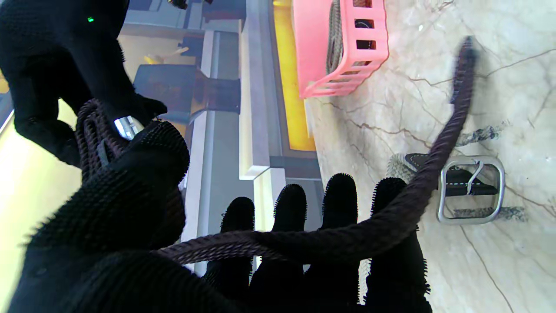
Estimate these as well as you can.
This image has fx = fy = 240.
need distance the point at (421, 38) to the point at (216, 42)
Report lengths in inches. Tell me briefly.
My estimate is 24 inches.
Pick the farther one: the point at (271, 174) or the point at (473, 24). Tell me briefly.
That would be the point at (271, 174).
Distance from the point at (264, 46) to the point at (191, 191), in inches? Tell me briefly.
I get 20 inches.
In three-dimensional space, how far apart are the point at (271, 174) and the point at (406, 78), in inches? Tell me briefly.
Just about 13 inches.
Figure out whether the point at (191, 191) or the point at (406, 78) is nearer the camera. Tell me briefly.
The point at (406, 78) sits closer.
